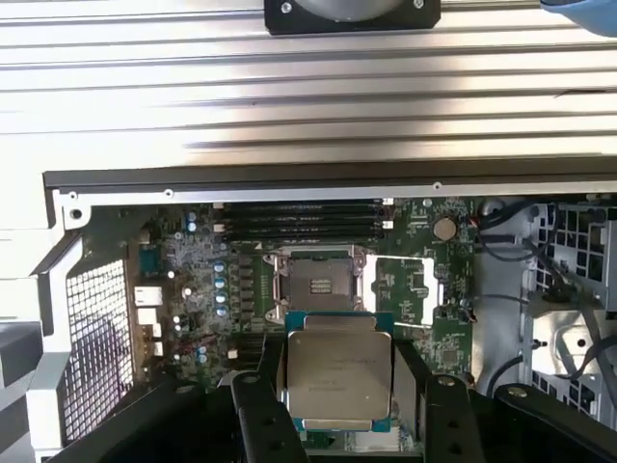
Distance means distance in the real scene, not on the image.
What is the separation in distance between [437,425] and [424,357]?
0.968ft

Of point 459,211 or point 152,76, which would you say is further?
point 459,211

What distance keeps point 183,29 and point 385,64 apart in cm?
9.7

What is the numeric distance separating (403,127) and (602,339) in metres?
0.220

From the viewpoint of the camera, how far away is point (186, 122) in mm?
188

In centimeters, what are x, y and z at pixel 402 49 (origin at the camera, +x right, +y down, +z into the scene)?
(4.4, -8.9, 18.1)

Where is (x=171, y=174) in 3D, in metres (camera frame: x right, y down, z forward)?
(-0.070, -0.032, 0.193)

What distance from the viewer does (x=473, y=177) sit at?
19.5cm

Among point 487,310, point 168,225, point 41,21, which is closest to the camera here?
point 41,21

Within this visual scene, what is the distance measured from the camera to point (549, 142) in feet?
0.619

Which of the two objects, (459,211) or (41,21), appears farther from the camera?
(459,211)

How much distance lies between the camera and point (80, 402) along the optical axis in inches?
9.42

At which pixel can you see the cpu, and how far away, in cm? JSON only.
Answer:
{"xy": [339, 374], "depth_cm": 15.7}

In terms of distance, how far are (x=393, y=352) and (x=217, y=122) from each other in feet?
0.442

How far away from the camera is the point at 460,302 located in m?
0.356

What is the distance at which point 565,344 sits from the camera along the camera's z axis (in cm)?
27.6

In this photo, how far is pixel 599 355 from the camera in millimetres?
266

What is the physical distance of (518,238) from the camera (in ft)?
1.199
